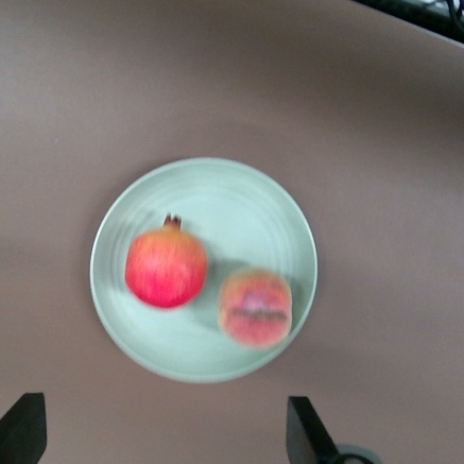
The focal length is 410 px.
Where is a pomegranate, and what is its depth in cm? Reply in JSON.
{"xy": [167, 261], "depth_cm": 35.9}
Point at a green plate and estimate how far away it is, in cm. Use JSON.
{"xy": [250, 224], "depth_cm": 42.3}
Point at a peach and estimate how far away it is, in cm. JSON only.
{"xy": [254, 298], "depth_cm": 37.4}
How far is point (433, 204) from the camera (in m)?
0.431
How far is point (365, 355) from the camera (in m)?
0.457
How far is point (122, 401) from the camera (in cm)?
45.5
